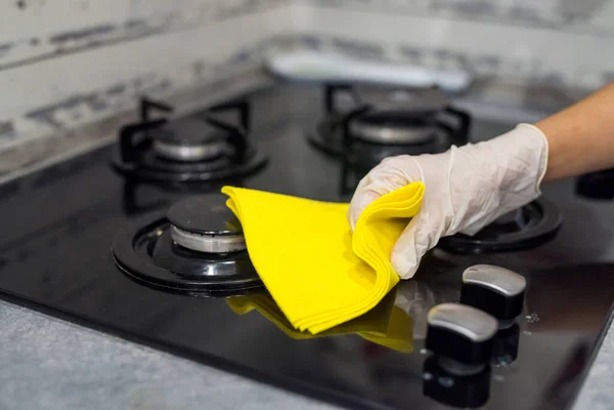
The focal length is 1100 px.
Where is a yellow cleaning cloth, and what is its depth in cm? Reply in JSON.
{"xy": [322, 252], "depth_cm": 83.5}
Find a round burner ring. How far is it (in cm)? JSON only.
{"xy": [189, 169], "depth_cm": 103.6}
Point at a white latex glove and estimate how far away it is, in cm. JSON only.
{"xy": [458, 190], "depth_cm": 88.0}
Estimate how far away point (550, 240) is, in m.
0.92
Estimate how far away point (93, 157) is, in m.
1.10
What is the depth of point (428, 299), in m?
0.81
